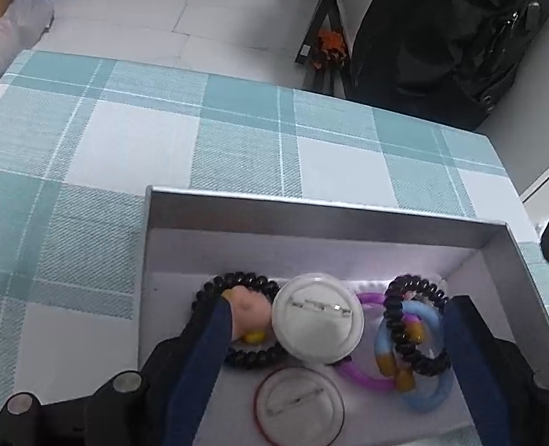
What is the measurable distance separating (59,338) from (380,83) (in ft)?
1.616

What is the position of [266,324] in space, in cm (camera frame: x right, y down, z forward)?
(-0.4, 4.4, 17.0)

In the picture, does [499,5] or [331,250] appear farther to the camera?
[499,5]

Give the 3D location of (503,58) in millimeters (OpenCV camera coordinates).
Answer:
(271, -200, 389)

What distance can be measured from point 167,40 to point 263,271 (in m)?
1.037

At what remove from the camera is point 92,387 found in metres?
0.148

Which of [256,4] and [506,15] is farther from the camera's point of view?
[256,4]

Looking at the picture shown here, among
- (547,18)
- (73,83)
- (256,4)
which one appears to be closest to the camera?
(73,83)

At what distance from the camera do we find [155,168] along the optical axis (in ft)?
0.745

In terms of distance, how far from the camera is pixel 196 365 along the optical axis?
0.089 m

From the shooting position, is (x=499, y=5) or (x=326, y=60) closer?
(x=499, y=5)

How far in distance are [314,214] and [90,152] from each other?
143mm

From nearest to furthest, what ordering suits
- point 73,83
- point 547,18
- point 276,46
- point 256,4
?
point 73,83 < point 547,18 < point 276,46 < point 256,4

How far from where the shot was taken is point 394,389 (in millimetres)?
179

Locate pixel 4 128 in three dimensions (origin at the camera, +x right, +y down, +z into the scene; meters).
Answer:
(-0.176, -0.056, 0.205)

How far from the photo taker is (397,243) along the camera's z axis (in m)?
0.190

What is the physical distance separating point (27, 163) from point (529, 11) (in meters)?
0.508

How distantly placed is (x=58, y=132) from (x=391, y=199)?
0.228m

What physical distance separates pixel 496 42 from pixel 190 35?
3.029 feet

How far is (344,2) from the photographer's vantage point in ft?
3.988

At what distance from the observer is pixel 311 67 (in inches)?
43.20

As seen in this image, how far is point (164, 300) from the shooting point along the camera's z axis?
0.181 meters

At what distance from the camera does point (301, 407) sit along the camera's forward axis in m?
0.165
